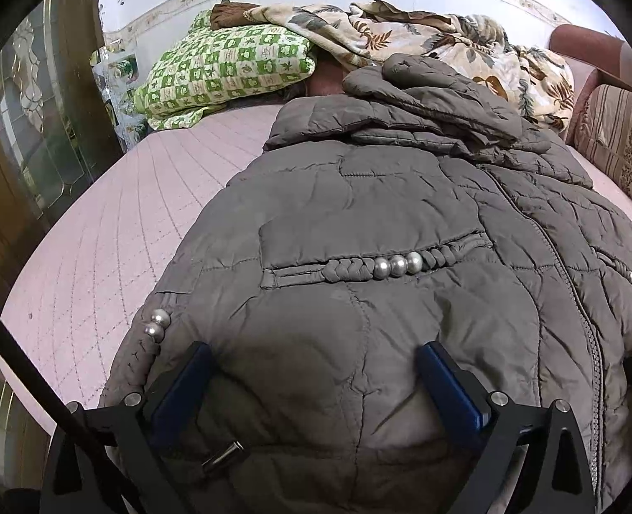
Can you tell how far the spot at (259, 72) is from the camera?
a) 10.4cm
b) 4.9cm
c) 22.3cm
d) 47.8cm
d)
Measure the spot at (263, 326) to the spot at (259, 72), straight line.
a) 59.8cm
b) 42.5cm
a)
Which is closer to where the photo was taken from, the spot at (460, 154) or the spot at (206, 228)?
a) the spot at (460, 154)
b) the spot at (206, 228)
b)
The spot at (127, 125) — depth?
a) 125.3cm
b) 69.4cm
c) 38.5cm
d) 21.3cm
b)
